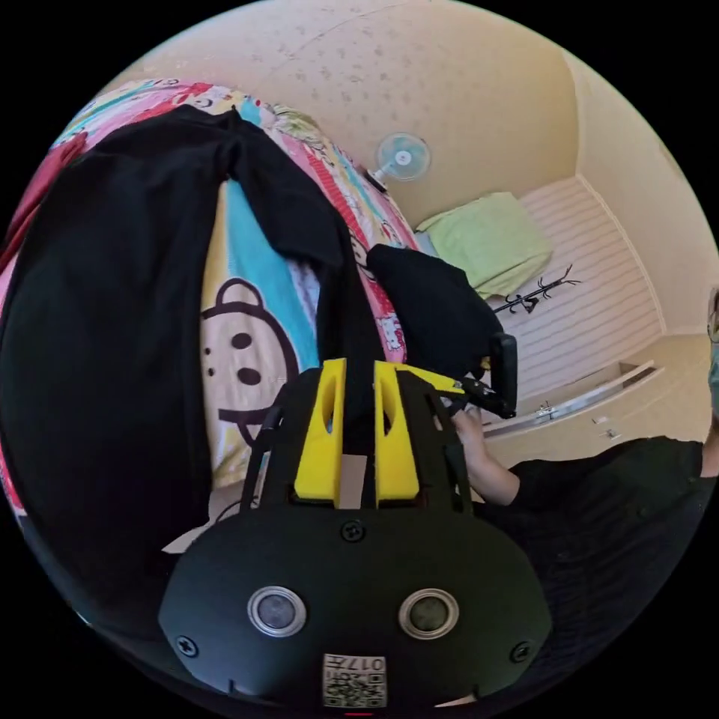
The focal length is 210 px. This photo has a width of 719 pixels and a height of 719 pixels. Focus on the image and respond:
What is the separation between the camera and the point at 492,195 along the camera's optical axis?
1612mm

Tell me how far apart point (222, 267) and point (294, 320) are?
0.434 ft

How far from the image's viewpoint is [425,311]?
19.52 inches

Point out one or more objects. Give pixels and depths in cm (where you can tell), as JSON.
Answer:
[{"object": "black long pants", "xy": [97, 338]}, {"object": "fan", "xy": [403, 156]}, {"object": "green cloth", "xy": [494, 240], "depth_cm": 172.1}, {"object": "cartoon-print bedsheet", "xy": [255, 329], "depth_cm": 24.9}]

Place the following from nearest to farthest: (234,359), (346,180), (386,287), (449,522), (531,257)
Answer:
1. (449,522)
2. (234,359)
3. (386,287)
4. (346,180)
5. (531,257)

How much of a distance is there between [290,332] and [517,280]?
8.167 ft

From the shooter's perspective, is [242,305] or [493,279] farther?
[493,279]

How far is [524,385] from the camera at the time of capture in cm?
216.3

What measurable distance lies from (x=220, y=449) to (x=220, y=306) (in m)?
0.167

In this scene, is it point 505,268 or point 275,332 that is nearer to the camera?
point 275,332

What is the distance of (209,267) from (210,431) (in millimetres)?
205

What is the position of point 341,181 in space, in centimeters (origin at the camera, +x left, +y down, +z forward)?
(9.2, -82.3, 72.2)

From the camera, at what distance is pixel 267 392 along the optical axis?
23.8cm

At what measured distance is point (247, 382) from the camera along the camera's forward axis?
22.3 cm

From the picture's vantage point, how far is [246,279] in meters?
0.259

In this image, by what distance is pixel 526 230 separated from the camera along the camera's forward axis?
1530 millimetres

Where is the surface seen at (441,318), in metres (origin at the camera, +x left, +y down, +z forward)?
(-0.193, -0.120, 0.491)

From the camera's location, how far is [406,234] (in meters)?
1.104
